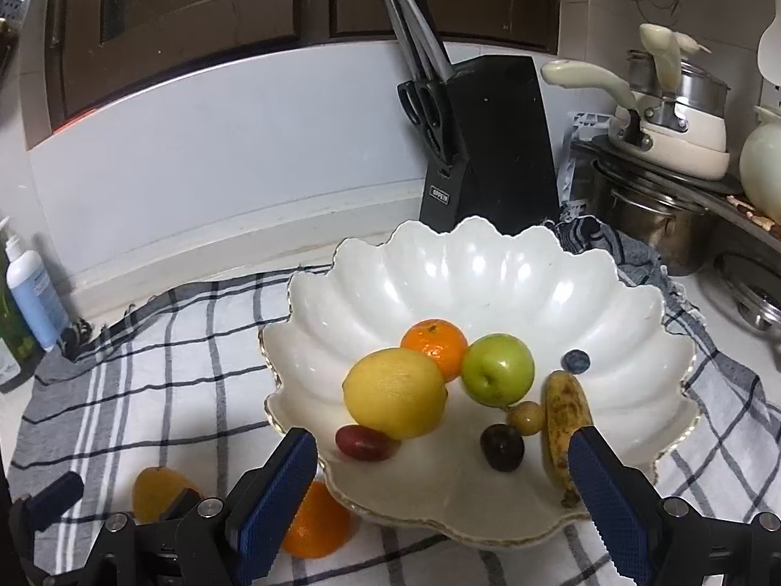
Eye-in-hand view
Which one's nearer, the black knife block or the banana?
The banana.
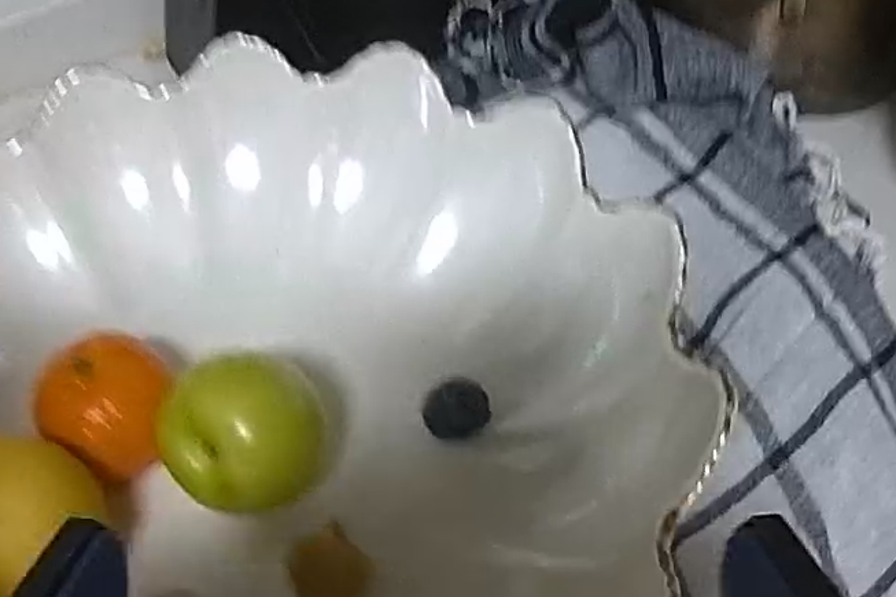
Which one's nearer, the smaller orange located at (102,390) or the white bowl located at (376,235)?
The smaller orange.
